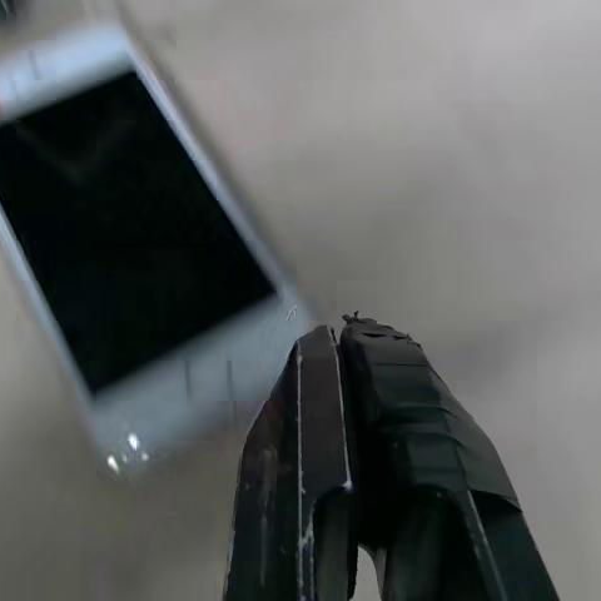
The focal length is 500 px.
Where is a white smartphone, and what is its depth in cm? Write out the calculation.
Position in the image: (173, 316)
Opposite edges: (22, 287), (225, 185)
Span in pixels = √((225 - 22)² + (287 - 185)²) = 227 px
True span ≈ 6.1 cm
Distance = focal length × true span / span in pixels = 500 × 6.1 / 227 = 13.4 cm
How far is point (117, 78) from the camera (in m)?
0.152
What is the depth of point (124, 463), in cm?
11.8
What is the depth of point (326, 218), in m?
0.143
